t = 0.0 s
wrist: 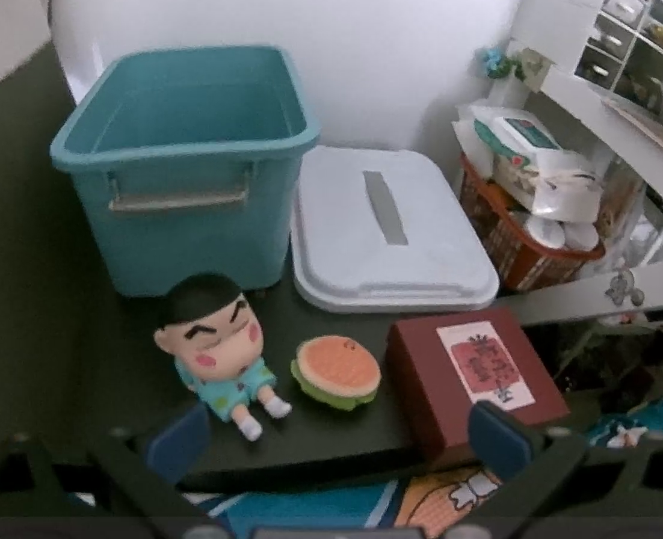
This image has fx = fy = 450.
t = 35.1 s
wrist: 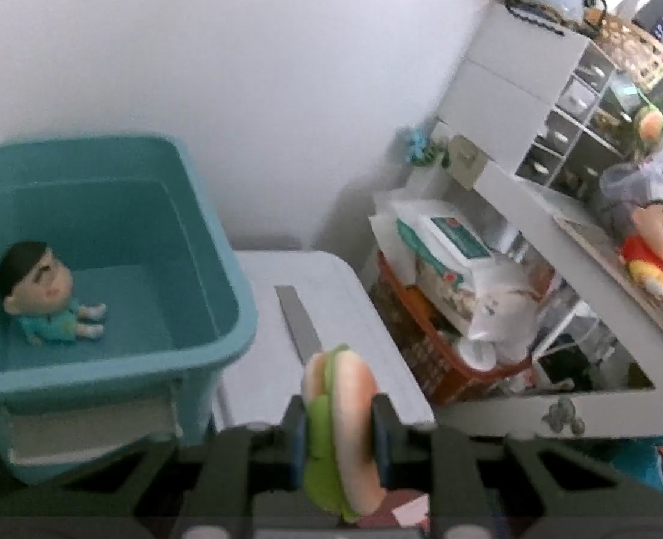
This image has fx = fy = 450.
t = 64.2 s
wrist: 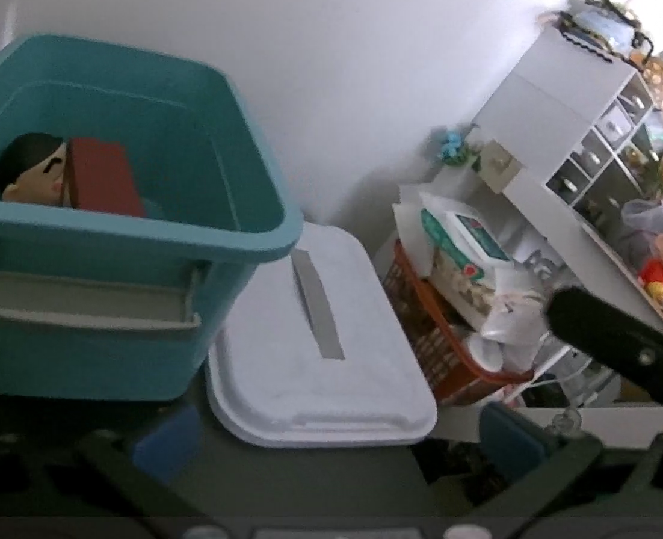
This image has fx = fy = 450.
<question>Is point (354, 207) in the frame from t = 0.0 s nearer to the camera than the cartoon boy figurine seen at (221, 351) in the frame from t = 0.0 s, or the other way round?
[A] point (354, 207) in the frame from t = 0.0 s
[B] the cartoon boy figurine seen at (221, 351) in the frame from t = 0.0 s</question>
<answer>B</answer>
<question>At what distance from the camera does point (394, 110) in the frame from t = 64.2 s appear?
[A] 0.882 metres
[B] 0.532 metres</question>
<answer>B</answer>
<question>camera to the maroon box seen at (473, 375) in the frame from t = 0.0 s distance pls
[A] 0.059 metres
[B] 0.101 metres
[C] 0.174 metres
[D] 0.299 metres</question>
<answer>D</answer>
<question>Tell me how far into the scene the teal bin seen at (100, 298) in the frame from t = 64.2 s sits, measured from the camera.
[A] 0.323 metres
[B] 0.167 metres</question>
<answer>B</answer>
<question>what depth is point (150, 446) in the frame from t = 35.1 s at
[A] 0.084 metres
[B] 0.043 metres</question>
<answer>A</answer>
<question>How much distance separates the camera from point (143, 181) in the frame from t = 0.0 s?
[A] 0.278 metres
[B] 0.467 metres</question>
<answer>A</answer>
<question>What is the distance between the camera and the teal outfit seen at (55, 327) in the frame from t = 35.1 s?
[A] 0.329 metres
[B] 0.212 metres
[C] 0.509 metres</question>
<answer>A</answer>
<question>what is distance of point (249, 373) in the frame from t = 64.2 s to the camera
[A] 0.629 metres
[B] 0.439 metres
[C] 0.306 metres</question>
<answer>C</answer>
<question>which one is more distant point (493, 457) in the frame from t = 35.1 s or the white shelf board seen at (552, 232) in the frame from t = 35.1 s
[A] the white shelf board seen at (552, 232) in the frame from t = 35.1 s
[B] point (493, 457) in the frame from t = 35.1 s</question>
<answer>A</answer>
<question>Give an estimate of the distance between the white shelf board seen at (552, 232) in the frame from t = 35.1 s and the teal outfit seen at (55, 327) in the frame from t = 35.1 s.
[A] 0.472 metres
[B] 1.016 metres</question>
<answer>A</answer>
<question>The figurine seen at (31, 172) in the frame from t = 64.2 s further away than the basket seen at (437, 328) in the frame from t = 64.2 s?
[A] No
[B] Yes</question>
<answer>A</answer>
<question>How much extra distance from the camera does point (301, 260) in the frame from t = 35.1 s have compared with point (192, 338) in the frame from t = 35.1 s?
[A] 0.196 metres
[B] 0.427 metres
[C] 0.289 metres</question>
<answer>A</answer>
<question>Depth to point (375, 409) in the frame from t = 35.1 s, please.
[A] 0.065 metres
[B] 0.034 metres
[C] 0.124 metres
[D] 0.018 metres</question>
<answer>C</answer>
